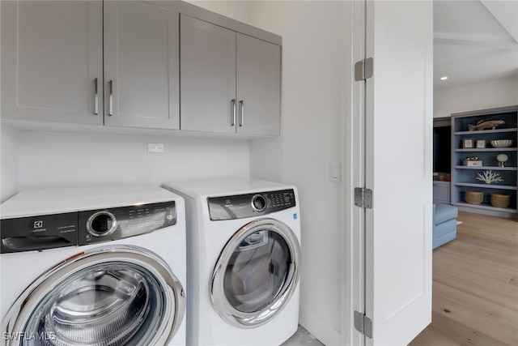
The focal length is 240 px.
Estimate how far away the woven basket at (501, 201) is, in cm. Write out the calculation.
Endpoints: (490, 200), (510, 200)
True size ≈ 38.6 cm
Apparent size = 510 - 490 = 20 px
Depth = focal length × true size / apparent size = 240 × 38.6 / 20 = 463.2 cm
